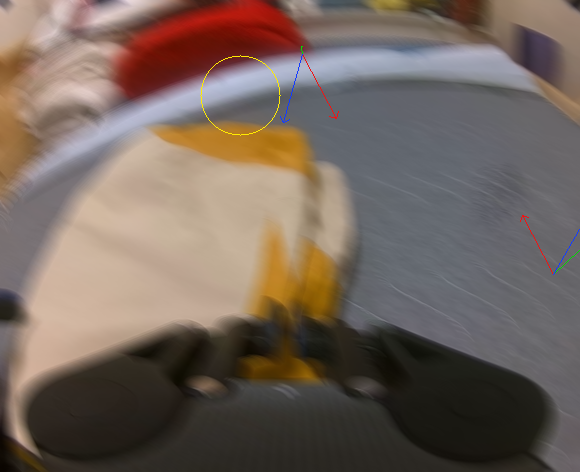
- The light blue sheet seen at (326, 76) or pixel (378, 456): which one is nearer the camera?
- Pixel (378, 456)
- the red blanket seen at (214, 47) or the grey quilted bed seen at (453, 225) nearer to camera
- The grey quilted bed
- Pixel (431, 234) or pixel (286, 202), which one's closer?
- Pixel (286, 202)
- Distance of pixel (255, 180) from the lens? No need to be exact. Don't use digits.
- Twenty-three centimetres
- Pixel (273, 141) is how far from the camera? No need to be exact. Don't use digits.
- Twenty-five centimetres
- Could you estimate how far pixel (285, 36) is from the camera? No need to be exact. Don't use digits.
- Fifty-seven centimetres
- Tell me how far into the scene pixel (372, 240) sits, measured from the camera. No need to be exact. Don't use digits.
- Twenty-five centimetres
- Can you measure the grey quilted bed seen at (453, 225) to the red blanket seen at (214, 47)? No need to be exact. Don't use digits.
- Seventy centimetres
